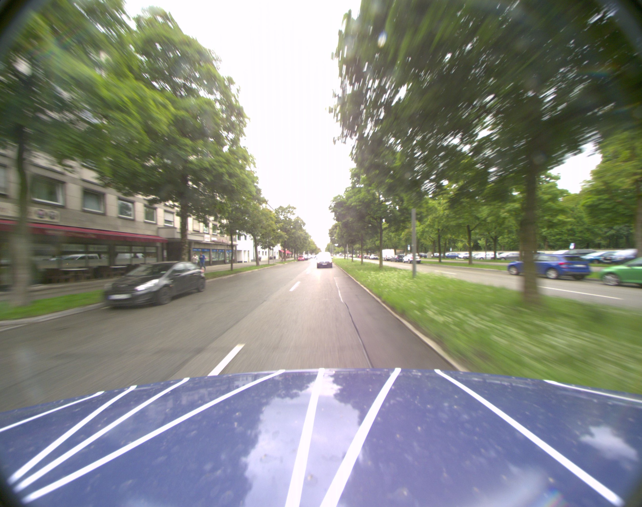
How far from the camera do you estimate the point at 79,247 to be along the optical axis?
13.3 m

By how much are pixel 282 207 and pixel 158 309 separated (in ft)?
138

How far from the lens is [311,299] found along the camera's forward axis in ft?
27.4

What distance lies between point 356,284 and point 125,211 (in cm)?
2095

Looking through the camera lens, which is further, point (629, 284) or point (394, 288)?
point (629, 284)

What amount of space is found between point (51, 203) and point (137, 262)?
606cm

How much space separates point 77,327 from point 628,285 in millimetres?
20503

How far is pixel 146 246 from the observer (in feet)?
59.7

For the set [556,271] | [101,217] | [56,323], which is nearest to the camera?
[56,323]

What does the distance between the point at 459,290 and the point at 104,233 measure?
2027cm

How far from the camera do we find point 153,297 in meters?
7.17

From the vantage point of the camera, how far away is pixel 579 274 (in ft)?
41.7

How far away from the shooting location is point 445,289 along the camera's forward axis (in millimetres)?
8387

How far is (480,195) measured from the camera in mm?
7018

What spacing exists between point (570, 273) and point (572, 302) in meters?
7.71

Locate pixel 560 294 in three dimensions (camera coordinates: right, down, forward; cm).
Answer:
(957, 155, 906)

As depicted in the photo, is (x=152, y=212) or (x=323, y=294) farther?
(x=152, y=212)

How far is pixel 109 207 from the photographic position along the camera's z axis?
15.1 metres

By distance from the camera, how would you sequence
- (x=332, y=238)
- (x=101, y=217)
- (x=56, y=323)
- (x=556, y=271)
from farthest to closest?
(x=332, y=238) → (x=101, y=217) → (x=556, y=271) → (x=56, y=323)

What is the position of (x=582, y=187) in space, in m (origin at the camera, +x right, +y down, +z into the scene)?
(17.41, -4.59, 15.09)

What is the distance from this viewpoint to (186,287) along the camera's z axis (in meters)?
8.93

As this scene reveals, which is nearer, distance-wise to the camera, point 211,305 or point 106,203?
point 211,305

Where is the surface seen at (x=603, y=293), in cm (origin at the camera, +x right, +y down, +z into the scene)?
(1173, 156, 940)
